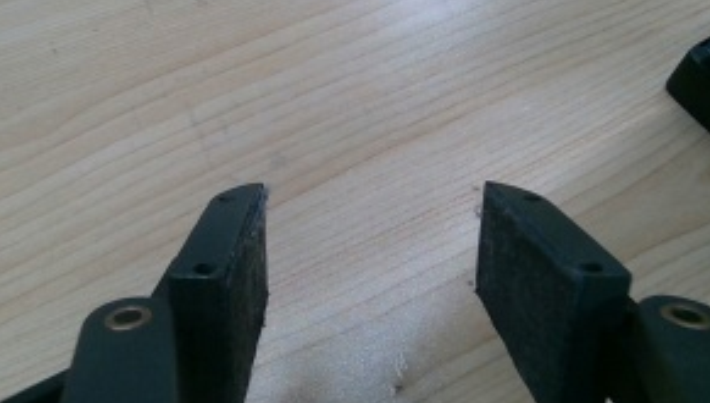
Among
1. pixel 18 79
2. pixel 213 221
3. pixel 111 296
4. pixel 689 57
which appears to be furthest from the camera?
pixel 18 79

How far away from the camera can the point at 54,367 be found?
13.9 centimetres

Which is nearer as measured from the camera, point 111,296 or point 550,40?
point 111,296

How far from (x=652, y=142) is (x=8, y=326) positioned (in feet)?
0.672

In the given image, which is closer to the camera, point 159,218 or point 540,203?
point 540,203

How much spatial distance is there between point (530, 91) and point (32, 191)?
174 mm

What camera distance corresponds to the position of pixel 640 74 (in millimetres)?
191

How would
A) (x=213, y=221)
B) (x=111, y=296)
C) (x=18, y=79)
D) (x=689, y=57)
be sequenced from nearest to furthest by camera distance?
1. (x=213, y=221)
2. (x=111, y=296)
3. (x=689, y=57)
4. (x=18, y=79)

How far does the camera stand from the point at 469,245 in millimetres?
157

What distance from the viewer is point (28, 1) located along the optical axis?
8.82 inches

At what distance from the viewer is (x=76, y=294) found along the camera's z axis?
0.493ft

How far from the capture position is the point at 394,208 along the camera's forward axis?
16.4 centimetres

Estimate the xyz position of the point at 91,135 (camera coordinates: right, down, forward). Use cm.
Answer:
(-9.5, -2.4, 18.2)

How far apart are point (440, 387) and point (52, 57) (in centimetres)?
19.1

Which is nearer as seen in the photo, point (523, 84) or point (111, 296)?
point (111, 296)

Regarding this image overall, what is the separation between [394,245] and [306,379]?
4.6 cm

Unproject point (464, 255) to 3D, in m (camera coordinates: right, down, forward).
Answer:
(0.031, 0.015, 0.155)

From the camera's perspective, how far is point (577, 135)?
0.582ft

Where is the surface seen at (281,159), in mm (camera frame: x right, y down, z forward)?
(-25, -14, 175)

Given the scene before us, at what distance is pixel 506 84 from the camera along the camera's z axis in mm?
190

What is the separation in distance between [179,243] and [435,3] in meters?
0.138

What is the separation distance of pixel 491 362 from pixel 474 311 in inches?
0.55

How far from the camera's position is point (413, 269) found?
0.503 ft
